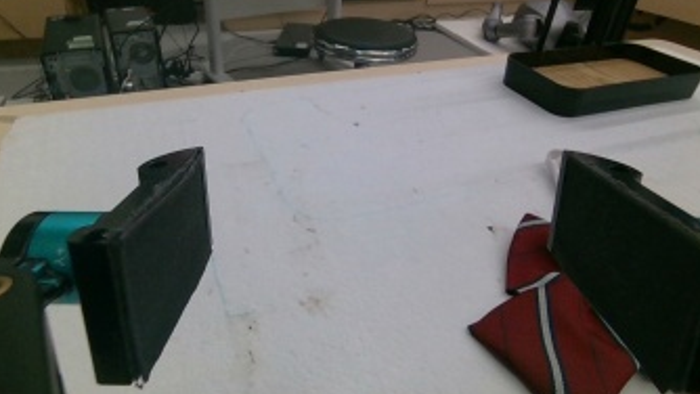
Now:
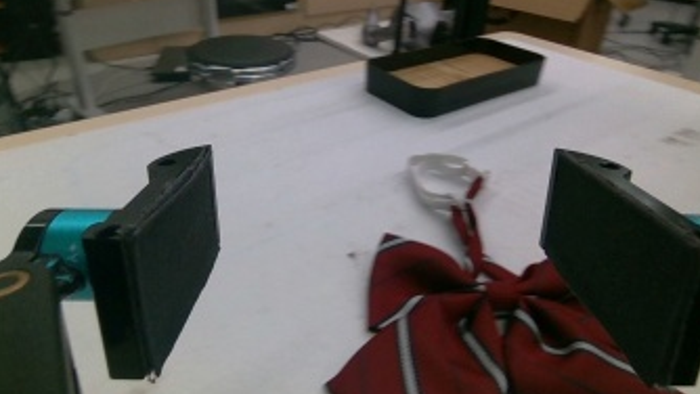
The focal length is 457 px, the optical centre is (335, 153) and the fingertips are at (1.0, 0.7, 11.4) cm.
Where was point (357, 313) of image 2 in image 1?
[496, 276]
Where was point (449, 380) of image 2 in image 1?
[585, 344]
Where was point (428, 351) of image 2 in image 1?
[566, 318]
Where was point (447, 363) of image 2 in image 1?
[584, 331]
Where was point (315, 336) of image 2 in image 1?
[458, 287]
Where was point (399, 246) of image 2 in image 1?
[538, 226]
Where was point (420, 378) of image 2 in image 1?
[556, 338]
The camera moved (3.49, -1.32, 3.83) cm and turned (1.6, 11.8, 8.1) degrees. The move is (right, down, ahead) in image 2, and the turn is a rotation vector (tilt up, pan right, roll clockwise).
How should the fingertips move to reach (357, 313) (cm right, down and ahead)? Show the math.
Same point in image 1: (496, 276)
Lens distortion: small
With the camera's turn undone = (496, 276) rotated by (-1.6, -11.8, -8.1) degrees = (413, 267)
Shift in x = 413 - 357 = 56 px
Pixels from centre = 413 - 335 = 78 px
Depth = (focal length * move right - pixels from centre * move ahead) / shift = (457 * 3.49 - 78 * 3.83) / 56 = (1594.93 - 298.74) / 56 = 1296.19 / 56 = 23.1 cm
Right of the camera = (x - centre x) * depth / focal length = (357 - 335) * 23.1 / 457 = 1.1 cm
Down from the camera = (y - centre y) * depth / focal length = (313 - 153) * 23.1 / 457 = 8.1 cm
Offset = (right, down, depth) - fingertips = (1.1, 8.1, 23.1) - (1.0, 0.7, 11.4) = (0.1, 7.4, 11.7) cm
Between the fingers? no
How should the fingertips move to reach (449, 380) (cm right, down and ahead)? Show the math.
Same point in image 1: (585, 344)
Lens distortion: small
With the camera's turn undone = (585, 344) rotated by (-1.6, -11.8, -8.1) degrees = (498, 313)
Shift in y = 313 - 380 = -67 px
Pixels from centre = 313 - 153 = 160 px
Depth = (focal length * move down - pixels from centre * move ahead) / shift = (457 * (-1.32) - 160 * 3.83) / (-67) = (-603.24 - 612.8) / (-67) = -1216.04 / (-67) = 18.1 cm
Right of the camera = (x - centre x) * depth / focal length = (449 - 335) * 18.1 / 457 = 4.5 cm
Down from the camera = (y - centre y) * depth / focal length = (380 - 153) * 18.1 / 457 = 9.0 cm
Offset = (right, down, depth) - fingertips = (4.5, 9.0, 18.1) - (1.0, 0.7, 11.4) = (3.5, 8.3, 6.7) cm
Between the fingers? no
